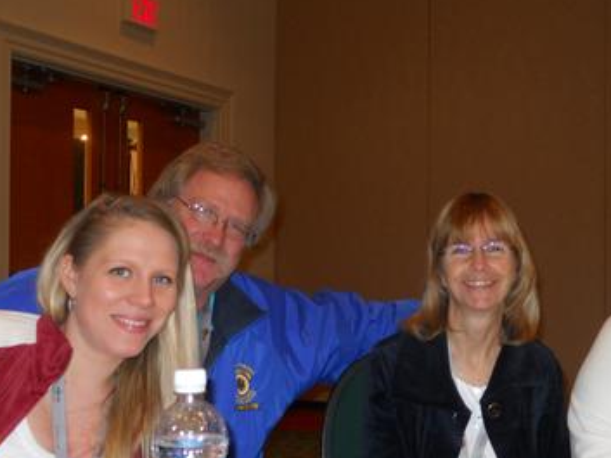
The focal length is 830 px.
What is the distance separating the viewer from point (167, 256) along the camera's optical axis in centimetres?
172

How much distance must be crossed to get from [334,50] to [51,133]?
8.10ft

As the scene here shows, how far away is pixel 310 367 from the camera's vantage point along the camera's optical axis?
7.65 ft

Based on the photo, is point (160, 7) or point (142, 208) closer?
point (142, 208)

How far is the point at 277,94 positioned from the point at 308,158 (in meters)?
0.63

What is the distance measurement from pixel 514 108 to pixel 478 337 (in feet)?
13.5

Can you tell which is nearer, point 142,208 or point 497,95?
point 142,208

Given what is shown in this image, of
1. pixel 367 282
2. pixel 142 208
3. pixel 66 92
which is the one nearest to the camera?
pixel 142 208

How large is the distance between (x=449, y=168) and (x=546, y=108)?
0.84 meters

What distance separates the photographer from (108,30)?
5.37 meters

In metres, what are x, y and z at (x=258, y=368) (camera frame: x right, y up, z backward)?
(-0.12, -0.38, -2.25)

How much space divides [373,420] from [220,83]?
463 cm

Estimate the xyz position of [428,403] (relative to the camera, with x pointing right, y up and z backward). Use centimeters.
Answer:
(32, -45, -210)

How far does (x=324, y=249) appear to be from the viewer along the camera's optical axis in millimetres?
6713

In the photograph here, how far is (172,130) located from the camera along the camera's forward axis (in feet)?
20.2

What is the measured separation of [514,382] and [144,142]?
4300 millimetres

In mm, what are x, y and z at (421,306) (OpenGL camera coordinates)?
(335, -225, -2376)

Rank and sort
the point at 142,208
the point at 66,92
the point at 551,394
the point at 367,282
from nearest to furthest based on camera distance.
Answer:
the point at 142,208 < the point at 551,394 < the point at 66,92 < the point at 367,282

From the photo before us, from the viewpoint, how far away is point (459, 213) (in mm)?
2242

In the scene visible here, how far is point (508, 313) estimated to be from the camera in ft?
7.48

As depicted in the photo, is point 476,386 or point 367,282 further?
point 367,282

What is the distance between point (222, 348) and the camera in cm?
221

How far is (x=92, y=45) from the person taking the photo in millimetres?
5243
